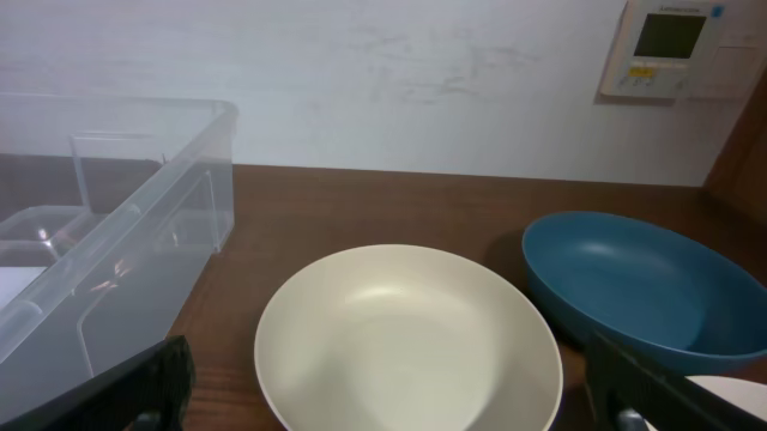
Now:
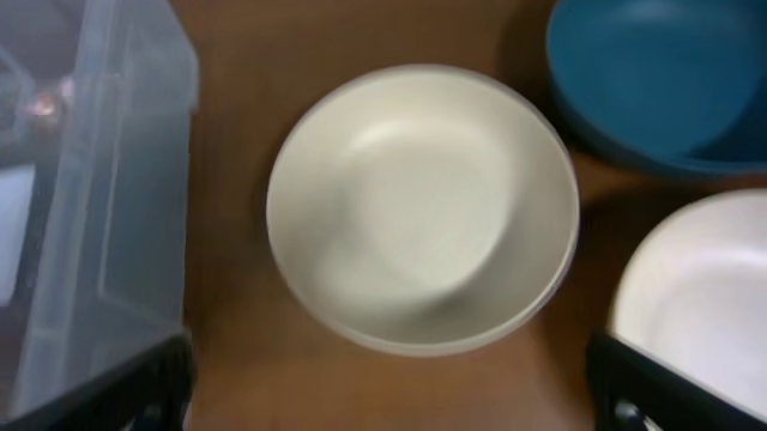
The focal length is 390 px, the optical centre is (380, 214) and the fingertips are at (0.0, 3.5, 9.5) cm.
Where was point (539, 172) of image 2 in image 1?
[525, 342]
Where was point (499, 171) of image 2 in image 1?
[485, 343]
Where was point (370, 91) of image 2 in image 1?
[368, 253]
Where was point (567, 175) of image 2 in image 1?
[552, 345]
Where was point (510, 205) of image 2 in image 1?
[496, 375]
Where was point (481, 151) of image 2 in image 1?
[467, 324]
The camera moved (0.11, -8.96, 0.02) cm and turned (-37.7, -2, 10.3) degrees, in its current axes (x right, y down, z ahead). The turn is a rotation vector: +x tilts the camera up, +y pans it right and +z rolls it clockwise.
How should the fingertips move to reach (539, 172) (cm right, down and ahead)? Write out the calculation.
In image 1: (525, 342)
Lens distortion: small
Corrected for the turn = (525, 342) rotated by (37.7, 2, -10.3) degrees = (543, 45)
Disparity in y = 45 - 172 = -127 px
Pixels from centre = 45 - 214 = -169 px
Depth = (focal length · move down - pixels from centre · move ahead) / disparity = (390 · (-8.96) - (-169) · 0.02) / (-127) = (-3494.4 - (-3.38)) / (-127) = -3491.02 / (-127) = 27.5 cm
Right of the camera = (x - centre x) · depth / focal length = (539 - 380) · 27.5 / 390 = 11.2 cm
Down from the camera = (y - centre y) · depth / focal length = (172 - 214) · 27.5 / 390 = -3.0 cm
From the fingertips = (right, down, depth) - fingertips = (11.2, -3.0, 27.5) - (0.0, 3.5, 9.5) = (11.2, -6.5, 18.0) cm
Is that point where the fingertips would close? no
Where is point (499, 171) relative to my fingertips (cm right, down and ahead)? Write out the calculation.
In image 1: (485, 343)
Lens distortion: small
Corrected for the turn = (485, 343) rotated by (37.7, 2, -10.3) degrees = (500, 54)
Disparity in y = 54 - 171 = -117 px
Pixels from centre = 54 - 214 = -160 px
Depth = (focal length · move down - pixels from centre · move ahead) / disparity = (390 · (-8.96) - (-160) · 0.02) / (-117) = (-3494.4 - (-3.2)) / (-117) = -3491.2 / (-117) = 29.8 cm
Right of the camera = (x - centre x) · depth / focal length = (499 - 380) · 29.8 / 390 = 9.1 cm
Down from the camera = (y - centre y) · depth / focal length = (171 - 214) · 29.8 / 390 = -3.3 cm
From the fingertips = (right, down, depth) - fingertips = (9.1, -3.3, 29.8) - (0.0, 3.5, 9.5) = (9.1, -6.8, 20.3) cm
Is that point where the fingertips would close? no
